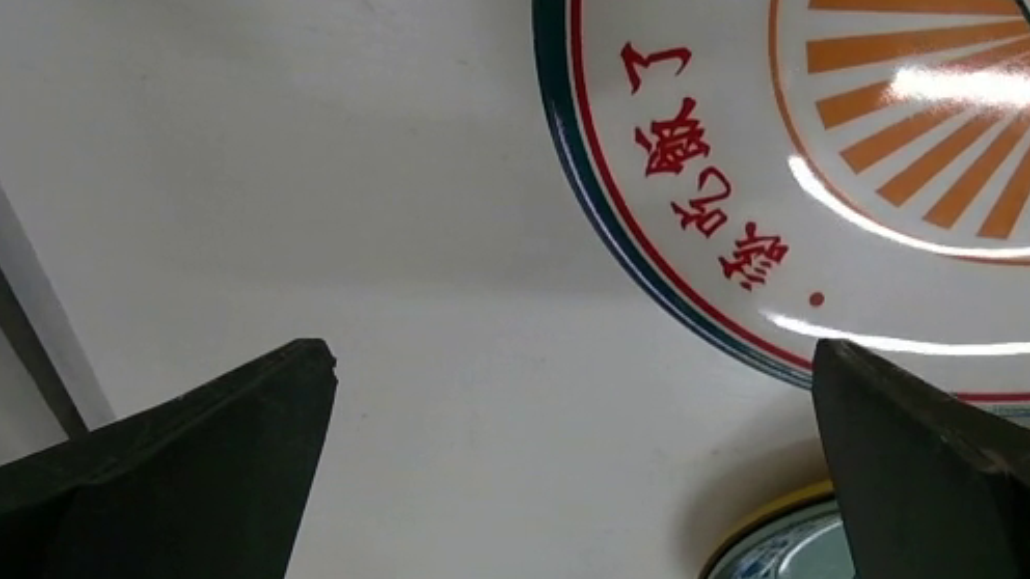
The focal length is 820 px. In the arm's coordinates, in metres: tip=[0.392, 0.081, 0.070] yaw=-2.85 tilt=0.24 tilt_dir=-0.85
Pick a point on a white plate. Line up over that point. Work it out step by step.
White plate: pixel (879, 17)
Spot straight below the gripper: (591, 217)
Gap right in the image ~ 0.055 m
Gap up in the image ~ 0.047 m
Image right, in the arm's axes = (cos(yaw), sin(yaw)) = (cos(-2.85), sin(-2.85)) = (-0.958, -0.287)
Image up, in the arm's axes = (-sin(yaw), cos(yaw)) = (0.287, -0.958)
Move = gap right * image right + gap up * image up = 0.055 * (-0.958, -0.287) + 0.047 * (0.287, -0.958) = (-0.039, -0.061) m
Goal = tip + move = (0.392, 0.081) + (-0.039, -0.061) = (0.353, 0.020) m
Distance to move = sqrt((-0.039)**2 + (-0.061)**2) = 0.072 m
Lined up before moving (within 0.02 m)? 0.072 >= 0.02, so no
